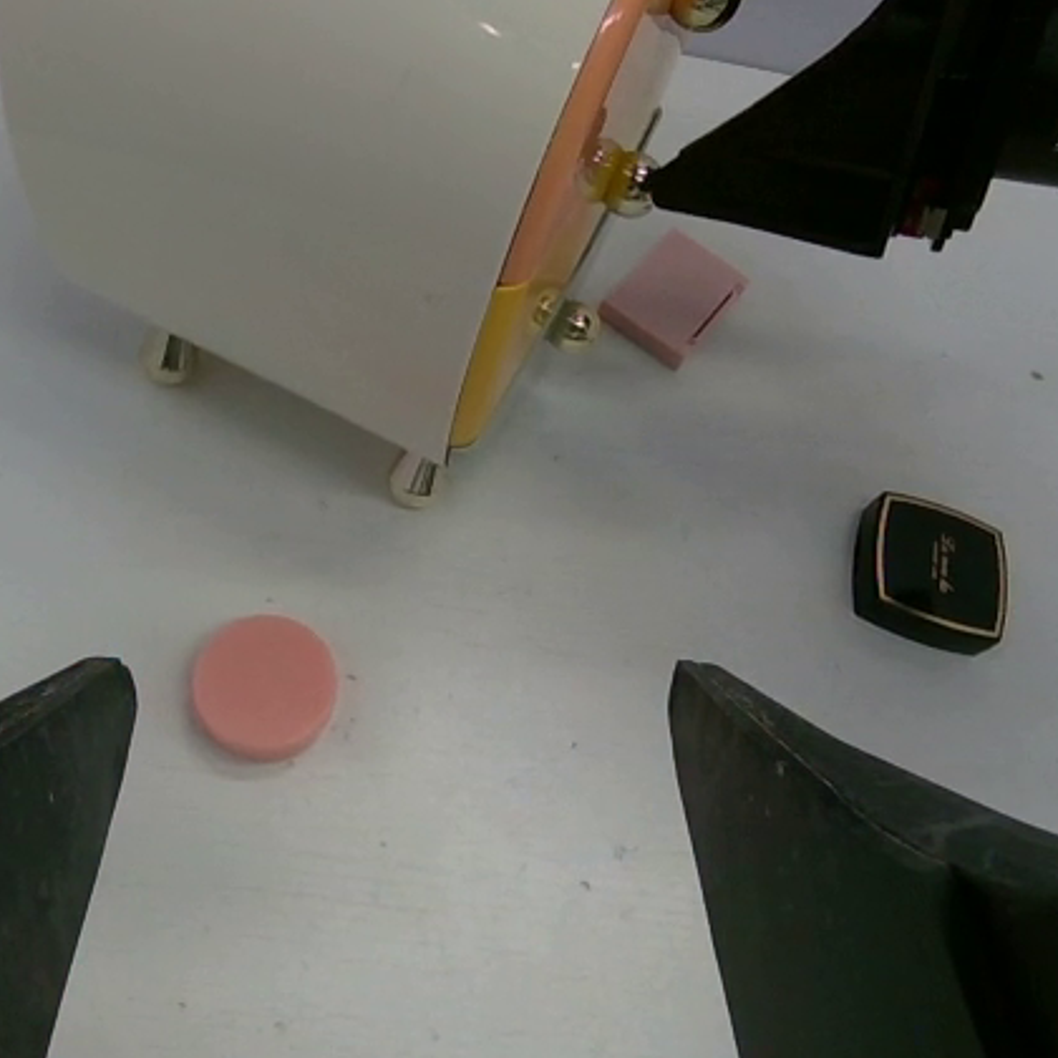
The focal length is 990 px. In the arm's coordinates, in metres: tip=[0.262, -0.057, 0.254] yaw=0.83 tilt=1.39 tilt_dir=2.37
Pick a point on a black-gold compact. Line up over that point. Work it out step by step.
Black-gold compact: at (930, 563)
Going straight down, the gripper lands at: (286, 933)
Offset right in the image ≈ 0.279 m
Offset up in the image ≈ 0.167 m
Image right, in the arm's axes = (cos(yaw), sin(yaw)) = (cos(0.83), sin(0.83)) = (0.675, 0.738)
Image up, in the arm's axes = (-sin(yaw), cos(yaw)) = (-0.738, 0.675)
Move = offset right × image right + offset up × image up = 0.279 × (0.675, 0.738) + 0.167 × (-0.738, 0.675) = (0.065, 0.319) m
New position = tip + move = (0.262, -0.057) + (0.065, 0.319) = (0.327, 0.262) m
Distance to move = √(0.065² + 0.319²) = 0.326 m
Already lined up (within 0.02 m)? 0.326 ≥ 0.02, so no
